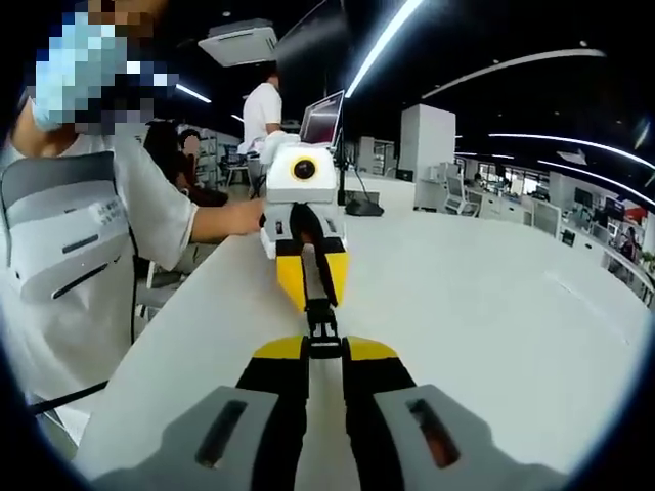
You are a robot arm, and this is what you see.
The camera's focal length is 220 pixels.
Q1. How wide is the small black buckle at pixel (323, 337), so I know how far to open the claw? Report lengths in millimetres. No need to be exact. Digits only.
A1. 18

